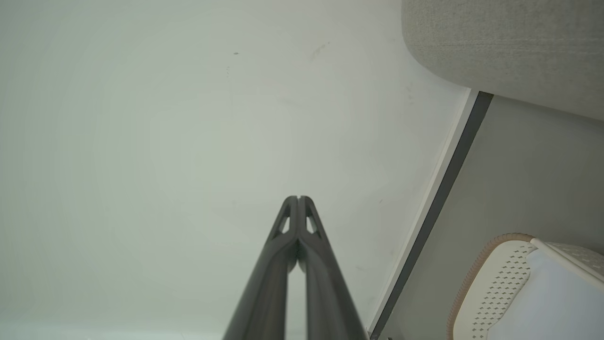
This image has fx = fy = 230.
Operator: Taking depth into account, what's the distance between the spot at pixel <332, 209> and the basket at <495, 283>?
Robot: Close to 15 inches.
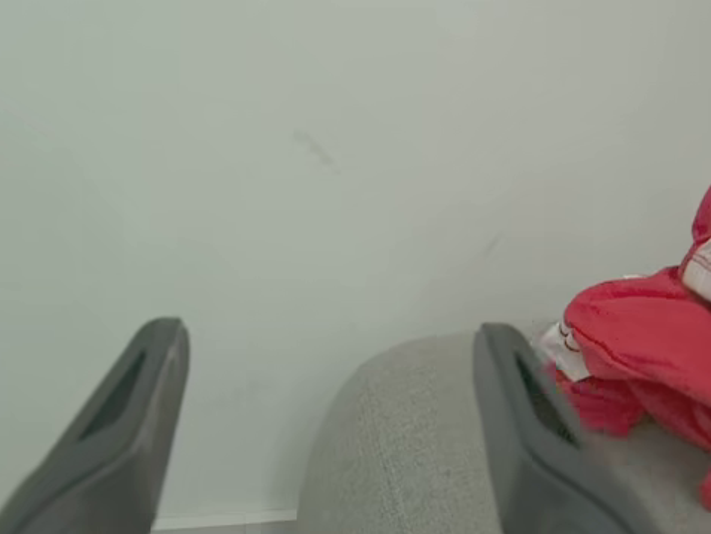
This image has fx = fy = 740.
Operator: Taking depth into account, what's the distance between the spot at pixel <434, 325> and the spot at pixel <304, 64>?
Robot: Close to 10 inches.
